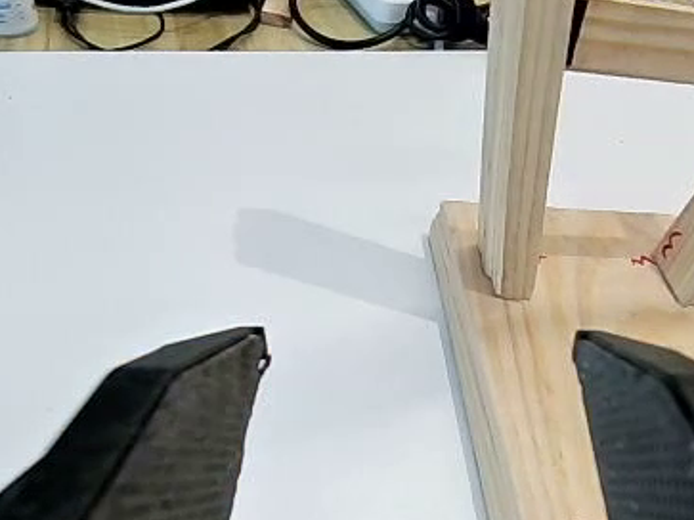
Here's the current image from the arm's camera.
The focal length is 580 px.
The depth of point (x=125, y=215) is three hundred one millimetres.
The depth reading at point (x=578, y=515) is one hundred seventy-six millimetres.
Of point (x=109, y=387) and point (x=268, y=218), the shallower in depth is point (x=109, y=387).
